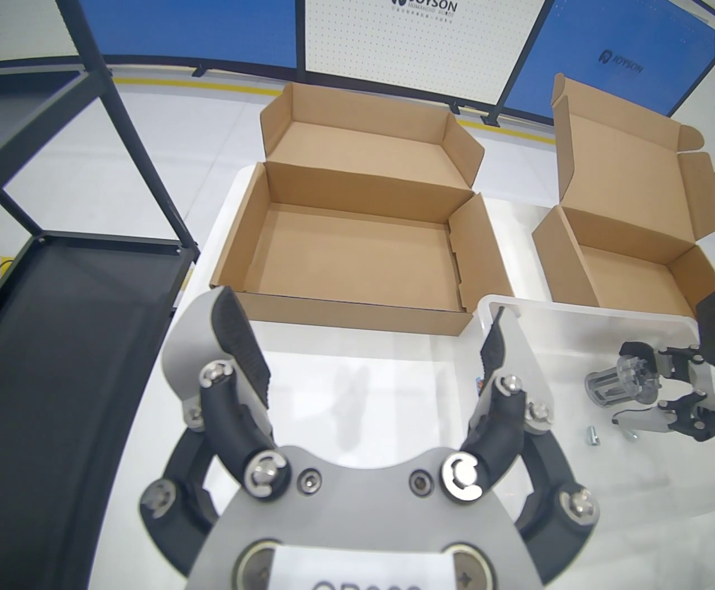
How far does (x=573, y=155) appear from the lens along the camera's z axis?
397 millimetres

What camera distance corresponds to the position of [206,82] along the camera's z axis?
63.66 inches

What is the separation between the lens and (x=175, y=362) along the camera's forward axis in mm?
82

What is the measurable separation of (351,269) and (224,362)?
0.299m

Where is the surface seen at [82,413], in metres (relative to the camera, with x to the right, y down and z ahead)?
(-0.425, 0.182, 0.386)

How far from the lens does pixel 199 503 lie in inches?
2.78

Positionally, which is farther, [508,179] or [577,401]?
[508,179]

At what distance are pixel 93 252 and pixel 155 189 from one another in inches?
10.18

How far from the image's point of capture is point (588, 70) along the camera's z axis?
1503 millimetres

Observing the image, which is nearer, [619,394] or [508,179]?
[619,394]

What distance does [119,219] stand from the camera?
3.293 ft

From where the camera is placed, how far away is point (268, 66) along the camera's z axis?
162.6 cm

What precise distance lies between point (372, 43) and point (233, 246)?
6.228 ft

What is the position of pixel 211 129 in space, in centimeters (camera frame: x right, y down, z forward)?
(-75.9, -89.2, 137.1)

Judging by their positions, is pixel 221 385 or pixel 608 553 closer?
pixel 221 385

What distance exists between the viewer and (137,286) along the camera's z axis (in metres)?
0.517

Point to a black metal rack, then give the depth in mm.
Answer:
[73, 313], 470 mm

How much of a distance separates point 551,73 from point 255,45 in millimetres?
1859
